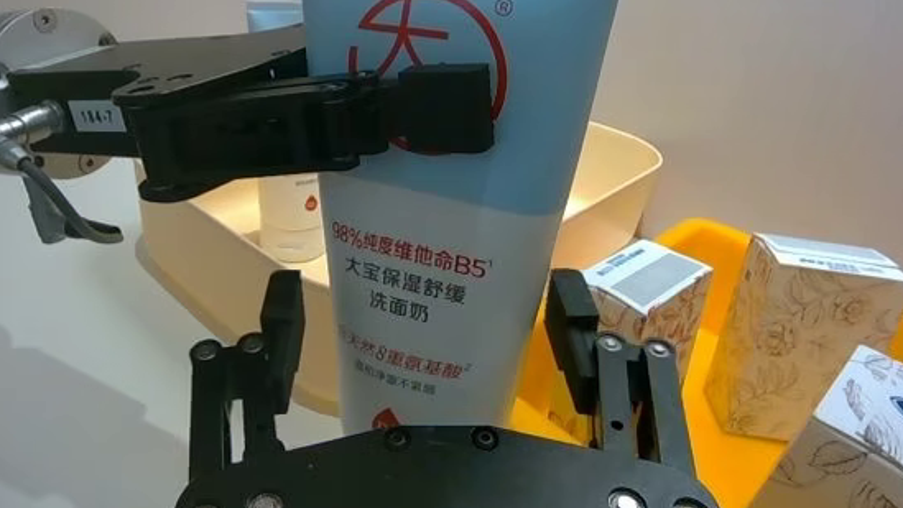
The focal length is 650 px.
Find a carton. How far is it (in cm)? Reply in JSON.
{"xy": [810, 300], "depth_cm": 30.0}
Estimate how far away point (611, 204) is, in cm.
42.4
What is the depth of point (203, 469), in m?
0.124
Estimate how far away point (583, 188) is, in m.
0.551
